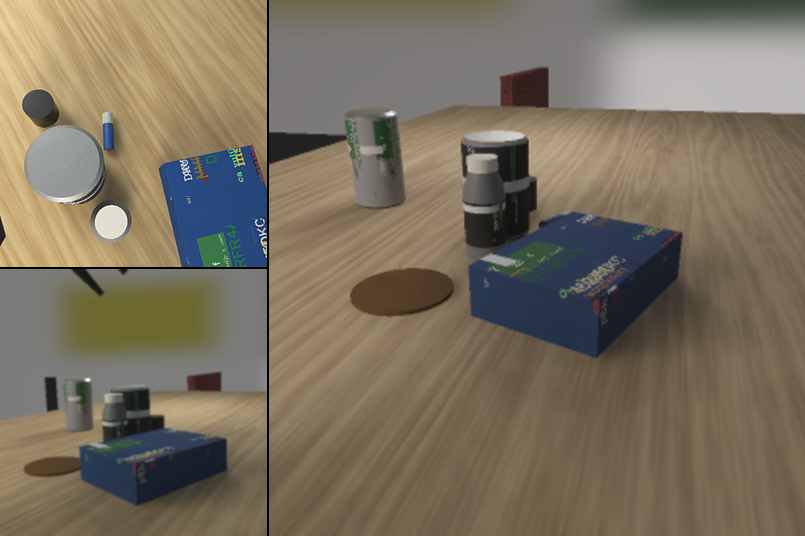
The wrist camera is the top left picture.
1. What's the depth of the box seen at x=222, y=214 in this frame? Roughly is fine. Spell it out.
Thirty-three centimetres
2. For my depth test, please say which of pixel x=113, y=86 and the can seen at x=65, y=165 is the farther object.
Pixel x=113, y=86
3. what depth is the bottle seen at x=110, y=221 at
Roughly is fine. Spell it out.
Twenty-seven centimetres
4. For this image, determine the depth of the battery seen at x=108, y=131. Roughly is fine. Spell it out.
Thirty-eight centimetres
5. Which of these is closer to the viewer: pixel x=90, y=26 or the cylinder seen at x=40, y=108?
The cylinder seen at x=40, y=108
